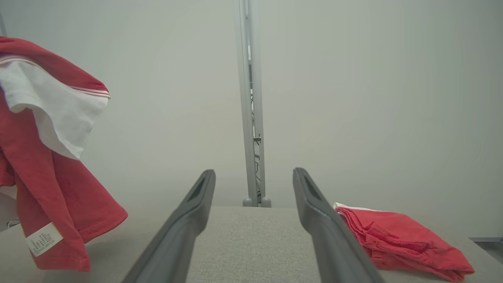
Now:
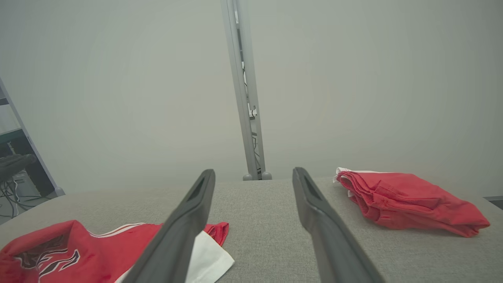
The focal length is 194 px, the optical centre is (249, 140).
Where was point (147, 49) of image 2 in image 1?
[163, 73]
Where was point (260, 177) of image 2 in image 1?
[259, 200]
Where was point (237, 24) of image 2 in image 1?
[249, 60]
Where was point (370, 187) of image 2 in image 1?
[363, 227]
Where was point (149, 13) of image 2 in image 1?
[169, 42]
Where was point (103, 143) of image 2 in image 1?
[111, 156]
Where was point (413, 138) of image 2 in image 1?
[411, 174]
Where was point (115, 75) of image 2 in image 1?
[131, 94]
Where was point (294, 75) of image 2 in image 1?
[299, 107]
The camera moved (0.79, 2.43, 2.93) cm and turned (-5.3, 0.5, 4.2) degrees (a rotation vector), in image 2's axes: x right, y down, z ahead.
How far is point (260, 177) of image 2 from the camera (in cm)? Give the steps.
In image 1: (259, 200)
Lens distortion: small
With the camera's turn undone = (259, 200) rotated by (5.3, -0.5, -4.2) degrees = (261, 180)
Disparity in y = 180 - 177 = 3 px, too small to triangulate
Estimated depth ≈ 78.3 cm
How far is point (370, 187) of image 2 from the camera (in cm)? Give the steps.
In image 1: (363, 227)
Lens distortion: small
With the camera's turn undone = (363, 227) rotated by (5.3, -0.5, -4.2) degrees = (362, 198)
Disparity in y = 198 - 187 = 11 px
Pixels from centre = 198 - 140 = 58 px
Depth = (focal length × move down - pixels from centre × move ahead) / disparity = (194 × 2.43 - 58 × 2.93) / 11 = (471.42 - 169.94) / 11 = 301.48 / 11 = 27.4 cm
